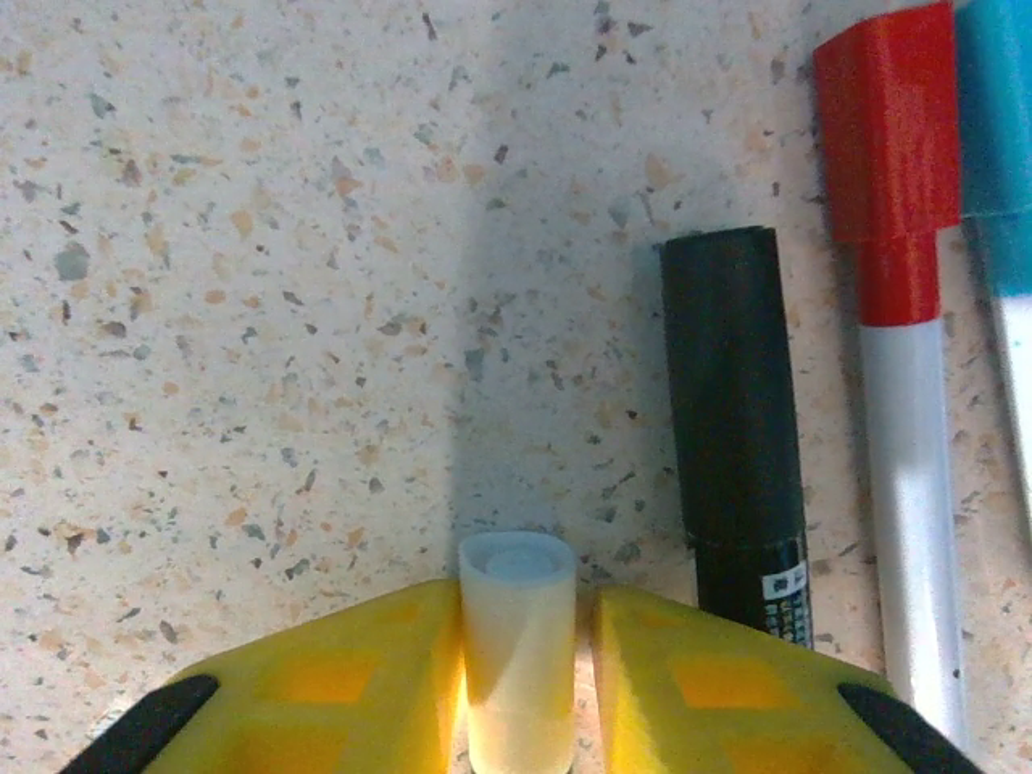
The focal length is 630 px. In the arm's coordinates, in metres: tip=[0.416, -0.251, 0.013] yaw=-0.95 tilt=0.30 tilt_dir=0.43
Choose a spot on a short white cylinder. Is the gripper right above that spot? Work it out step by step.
Short white cylinder: at (516, 645)
Spot straight below the gripper: (524, 616)
Offset right in the image ≈ -0.001 m
Offset up in the image ≈ 0.002 m
Image right, in the arm's axes = (cos(yaw), sin(yaw)) = (cos(-0.95), sin(-0.95)) = (0.582, -0.813)
Image up, in the arm's axes = (-sin(yaw), cos(yaw)) = (0.813, 0.582)
Move = offset right × image right + offset up × image up = -0.001 × (0.582, -0.813) + 0.002 × (0.813, 0.582) = (0.001, 0.002) m
Goal = tip + move = (0.416, -0.251) + (0.001, 0.002) = (0.417, -0.249) m
Distance to move = √(0.001² + 0.002²) = 0.002 m
Lined up (within 0.02 m)? 0.002 < 0.02, so yes
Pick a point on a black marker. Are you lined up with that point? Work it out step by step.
Black marker: at (734, 436)
Spot straight below the gripper: (524, 616)
Offset right in the image ≈ 0.024 m
Offset up in the image ≈ 0.031 m
Image right, in the arm's axes = (cos(yaw), sin(yaw)) = (cos(-0.95), sin(-0.95)) = (0.582, -0.813)
Image up, in the arm's axes = (-sin(yaw), cos(yaw)) = (0.813, 0.582)
Move = offset right × image right + offset up × image up = 0.024 × (0.582, -0.813) + 0.031 × (0.813, 0.582) = (0.039, -0.001) m
Goal = tip + move = (0.416, -0.251) + (0.039, -0.001) = (0.455, -0.252) m
Distance to move = √(0.039² + (-0.001)²) = 0.039 m
Lined up (within 0.02 m)? 0.039 ≥ 0.02, so no
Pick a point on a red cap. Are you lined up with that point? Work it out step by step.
Red cap: at (882, 137)
Spot straight below the gripper: (524, 616)
Offset right in the image ≈ 0.039 m
Offset up in the image ≈ 0.065 m
Image right, in the arm's axes = (cos(yaw), sin(yaw)) = (cos(-0.95), sin(-0.95)) = (0.582, -0.813)
Image up, in the arm's axes = (-sin(yaw), cos(yaw)) = (0.813, 0.582)
Move = offset right × image right + offset up × image up = 0.039 × (0.582, -0.813) + 0.065 × (0.813, 0.582) = (0.076, 0.006) m
Goal = tip + move = (0.416, -0.251) + (0.076, 0.006) = (0.492, -0.245) m
Distance to move = √(0.076² + 0.006²) = 0.076 m
Lined up (within 0.02 m)? 0.076 ≥ 0.02, so no
